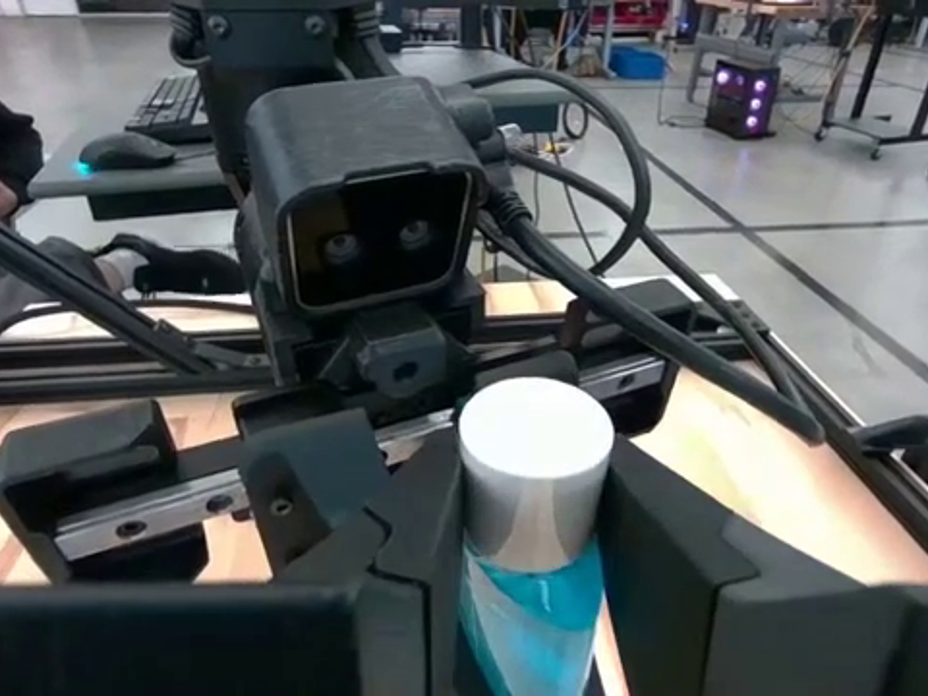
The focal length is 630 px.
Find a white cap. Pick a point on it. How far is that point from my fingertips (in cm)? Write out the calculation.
Where the fingertips would meet: pixel (529, 456), depth ≈ 10.9 cm
White cap: pixel (534, 424), depth ≈ 9.3 cm
Forward = object depth − fingertip depth = 9.3 − 10.9 = -1.6 cm
Right of the fingertips ≈ -0.1 cm
Down from the fingertips ≈ -0.7 cm
Distance = √(forward² + right² + down²) = √((-1.6)² + (-0.1)² + (-0.7)²) = 1.7 cm
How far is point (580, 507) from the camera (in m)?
0.09
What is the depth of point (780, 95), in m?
4.70
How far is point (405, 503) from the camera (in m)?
0.08
